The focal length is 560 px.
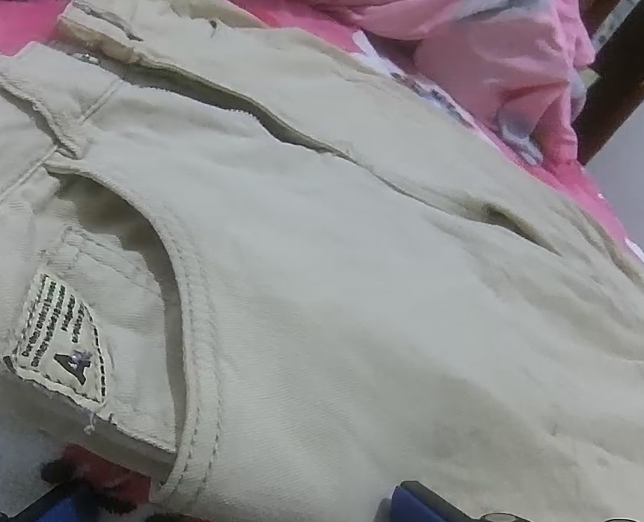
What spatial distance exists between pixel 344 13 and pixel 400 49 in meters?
0.099

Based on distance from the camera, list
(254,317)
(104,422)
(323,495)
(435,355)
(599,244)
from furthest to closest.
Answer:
(599,244), (435,355), (254,317), (323,495), (104,422)

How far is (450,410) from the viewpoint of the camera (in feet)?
0.610

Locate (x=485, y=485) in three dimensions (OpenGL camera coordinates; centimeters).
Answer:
(6.0, -7.6, -18.1)

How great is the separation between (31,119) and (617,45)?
10.446ft

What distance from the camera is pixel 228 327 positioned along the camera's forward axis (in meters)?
0.159

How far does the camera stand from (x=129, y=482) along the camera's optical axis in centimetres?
14.1

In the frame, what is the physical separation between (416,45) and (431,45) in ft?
0.080

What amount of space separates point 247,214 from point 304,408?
0.081m

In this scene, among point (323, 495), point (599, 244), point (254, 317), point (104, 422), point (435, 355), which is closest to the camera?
point (104, 422)

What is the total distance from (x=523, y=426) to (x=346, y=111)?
25.3 cm

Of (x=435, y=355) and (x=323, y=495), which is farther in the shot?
(x=435, y=355)

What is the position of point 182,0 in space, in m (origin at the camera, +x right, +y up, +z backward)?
(-0.099, 0.206, -0.392)

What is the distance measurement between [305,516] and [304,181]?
159mm

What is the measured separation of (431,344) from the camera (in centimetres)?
20.3

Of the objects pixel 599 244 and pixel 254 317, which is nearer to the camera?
pixel 254 317

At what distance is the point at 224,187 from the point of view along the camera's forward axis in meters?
0.210

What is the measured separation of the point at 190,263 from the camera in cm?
16.7

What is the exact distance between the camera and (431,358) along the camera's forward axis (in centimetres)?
19.5

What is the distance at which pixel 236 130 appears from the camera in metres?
0.255

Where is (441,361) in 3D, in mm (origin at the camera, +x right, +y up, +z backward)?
(44, -35, -198)

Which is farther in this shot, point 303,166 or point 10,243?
point 303,166

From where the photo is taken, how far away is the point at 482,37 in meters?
0.665
